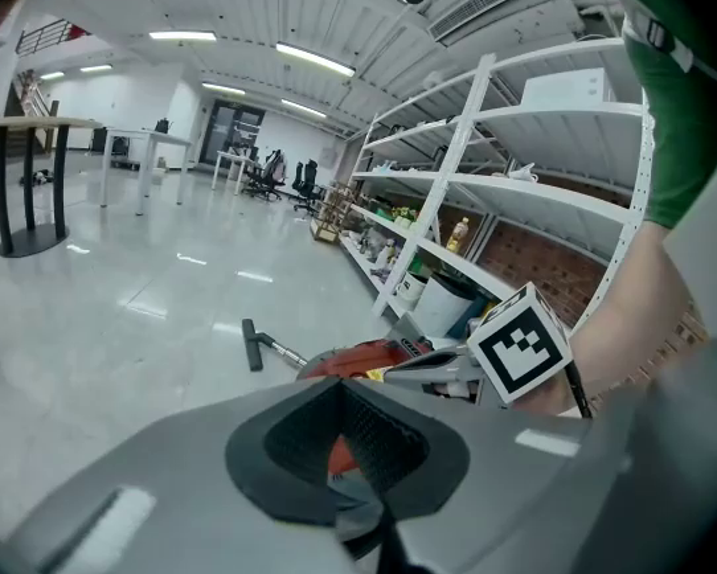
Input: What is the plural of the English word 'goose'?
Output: Geese
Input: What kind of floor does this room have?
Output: Shiny, light-coloured tile
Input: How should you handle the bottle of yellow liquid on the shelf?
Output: Grip it gently around the body and keep it upright so it doesn't tip or spill.
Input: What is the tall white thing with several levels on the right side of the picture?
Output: A metal shelving unit
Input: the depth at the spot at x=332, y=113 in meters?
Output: 4.12 m
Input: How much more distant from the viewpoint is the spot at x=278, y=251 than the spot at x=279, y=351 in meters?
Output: 0.97 m
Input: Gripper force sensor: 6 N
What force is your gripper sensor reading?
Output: The gripper force sensor reads 6 N.
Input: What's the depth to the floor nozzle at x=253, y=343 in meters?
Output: 0.71 m
